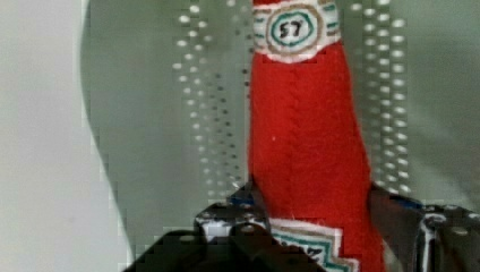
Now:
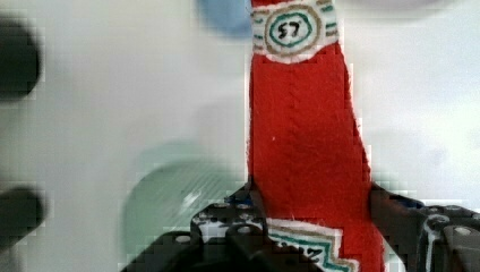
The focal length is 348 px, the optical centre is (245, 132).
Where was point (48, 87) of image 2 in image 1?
out of view
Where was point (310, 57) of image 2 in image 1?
moved
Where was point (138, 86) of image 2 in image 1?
out of view
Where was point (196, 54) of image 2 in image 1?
out of view
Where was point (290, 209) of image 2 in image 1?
moved
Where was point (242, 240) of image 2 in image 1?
on the gripper
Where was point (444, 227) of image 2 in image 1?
on the gripper
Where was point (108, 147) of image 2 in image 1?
out of view
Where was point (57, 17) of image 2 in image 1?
out of view
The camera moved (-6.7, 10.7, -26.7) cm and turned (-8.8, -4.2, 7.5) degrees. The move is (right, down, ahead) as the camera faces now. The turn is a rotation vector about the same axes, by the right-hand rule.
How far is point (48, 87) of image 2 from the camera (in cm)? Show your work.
Same point in image 1: out of view, so can't triangulate
Depth ≈ 41.3 cm
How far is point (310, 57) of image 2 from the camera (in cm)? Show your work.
Same point in image 1: it moved, so can't triangulate
Depth ≈ 15.8 cm
